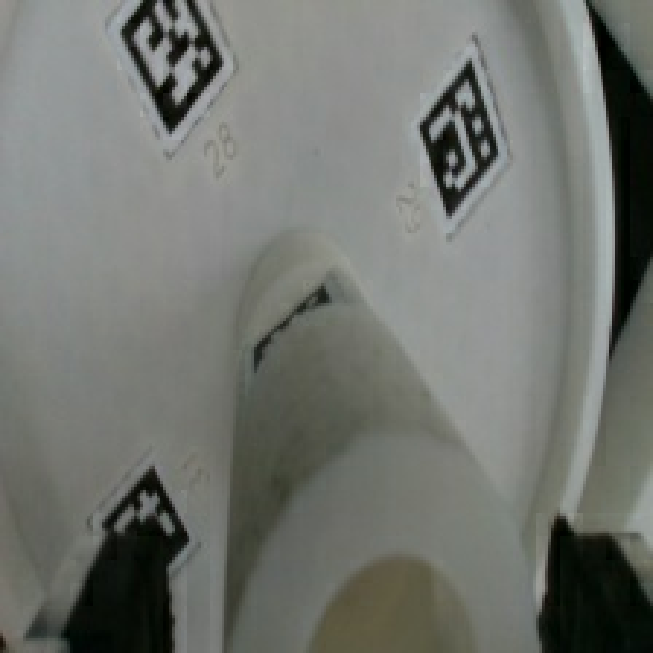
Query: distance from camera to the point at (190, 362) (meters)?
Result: 0.148
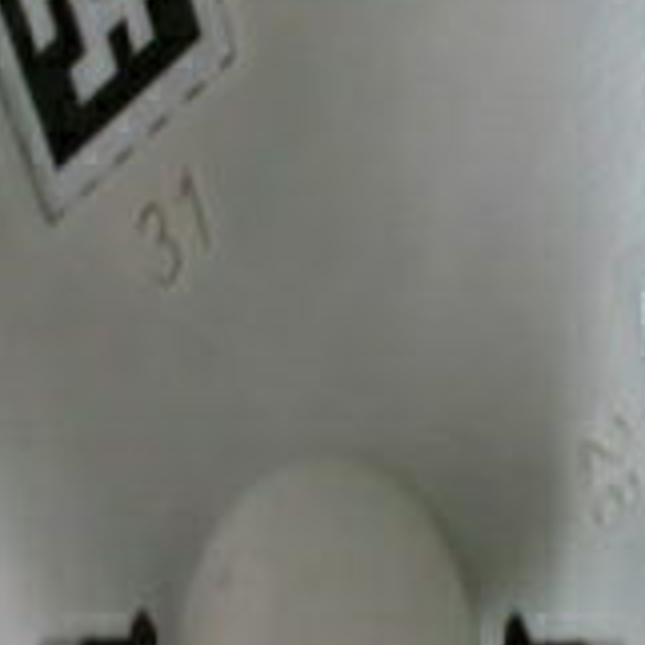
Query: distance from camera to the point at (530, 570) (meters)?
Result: 0.096
